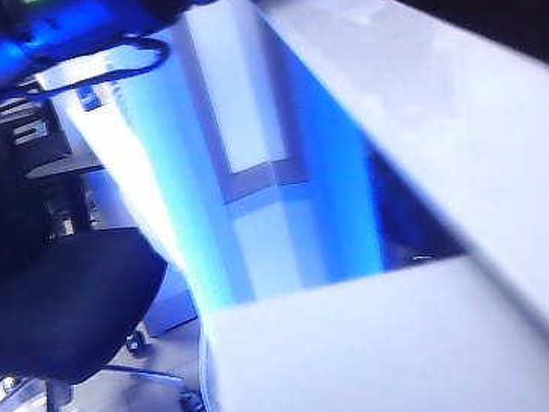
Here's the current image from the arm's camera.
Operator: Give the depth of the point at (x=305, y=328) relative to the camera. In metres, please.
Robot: 0.076 metres or so.
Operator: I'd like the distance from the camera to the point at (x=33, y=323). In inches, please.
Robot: Approximately 45.5 inches.
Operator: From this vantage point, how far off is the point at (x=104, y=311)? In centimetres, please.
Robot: Around 117.7 centimetres.
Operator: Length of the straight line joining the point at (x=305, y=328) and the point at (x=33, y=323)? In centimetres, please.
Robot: The distance is about 117.6 centimetres.
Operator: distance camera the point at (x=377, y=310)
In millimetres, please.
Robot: Estimated at 76 millimetres.
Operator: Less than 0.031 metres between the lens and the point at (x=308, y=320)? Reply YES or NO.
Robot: NO
